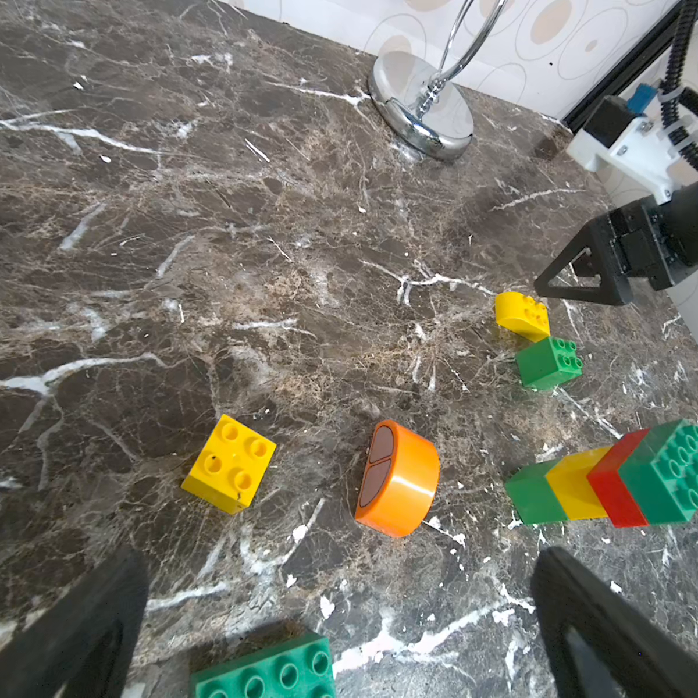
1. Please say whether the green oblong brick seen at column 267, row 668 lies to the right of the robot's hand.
no
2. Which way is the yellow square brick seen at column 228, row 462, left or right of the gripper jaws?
Left, judging by the image.
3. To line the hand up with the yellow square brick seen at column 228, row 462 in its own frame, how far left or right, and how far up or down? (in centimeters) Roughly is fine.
Move 5 centimeters left and 4 centimeters down.
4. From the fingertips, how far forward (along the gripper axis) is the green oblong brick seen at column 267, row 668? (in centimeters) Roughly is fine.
Still 4 centimeters.
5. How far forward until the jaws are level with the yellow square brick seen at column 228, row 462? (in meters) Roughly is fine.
Approx. 0.08 meters.
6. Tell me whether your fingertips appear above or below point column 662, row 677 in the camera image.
The fingertips appear above point column 662, row 677 in the camera image.
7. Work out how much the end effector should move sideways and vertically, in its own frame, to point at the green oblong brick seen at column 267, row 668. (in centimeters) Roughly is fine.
Move the gripper 3 centimeters left and 11 centimeters down.
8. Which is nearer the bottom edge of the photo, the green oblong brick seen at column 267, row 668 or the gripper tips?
The green oblong brick seen at column 267, row 668 is closer to the bottom edge than the gripper tips.
